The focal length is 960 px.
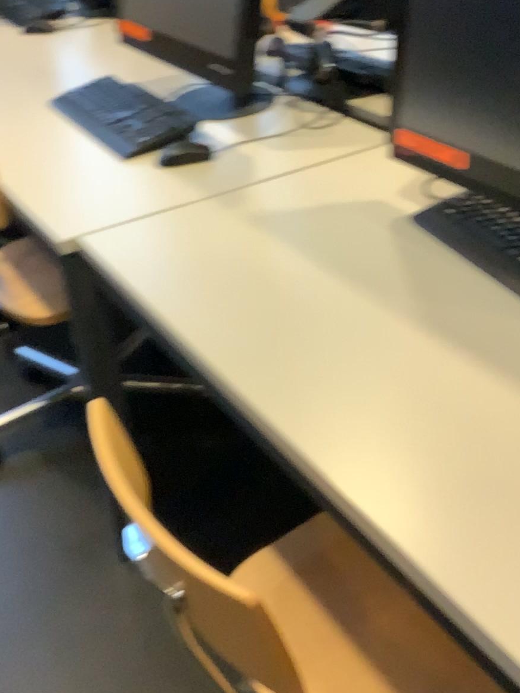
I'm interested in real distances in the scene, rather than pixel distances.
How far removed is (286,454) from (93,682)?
32.9 inches

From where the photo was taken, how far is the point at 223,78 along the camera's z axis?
77.6 inches

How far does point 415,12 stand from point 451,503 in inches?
31.1

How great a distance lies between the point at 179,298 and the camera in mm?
1371

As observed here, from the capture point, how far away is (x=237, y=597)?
2.90 feet

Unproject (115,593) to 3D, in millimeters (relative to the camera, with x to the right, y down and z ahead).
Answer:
(-276, 471, 1870)

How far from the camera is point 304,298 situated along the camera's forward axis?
1346mm

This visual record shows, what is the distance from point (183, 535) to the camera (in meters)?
1.86

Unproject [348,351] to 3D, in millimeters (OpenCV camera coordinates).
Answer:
(113, 6, 1227)

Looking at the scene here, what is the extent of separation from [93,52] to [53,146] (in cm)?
66

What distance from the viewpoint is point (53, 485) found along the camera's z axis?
7.11 feet

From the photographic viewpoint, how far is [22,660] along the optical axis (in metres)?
1.76

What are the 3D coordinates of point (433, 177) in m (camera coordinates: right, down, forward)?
(0.30, -0.29, 1.64)

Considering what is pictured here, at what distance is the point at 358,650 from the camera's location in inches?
48.5

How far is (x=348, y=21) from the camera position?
6.81 feet

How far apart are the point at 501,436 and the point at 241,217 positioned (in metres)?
0.66

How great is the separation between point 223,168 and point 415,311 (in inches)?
23.8
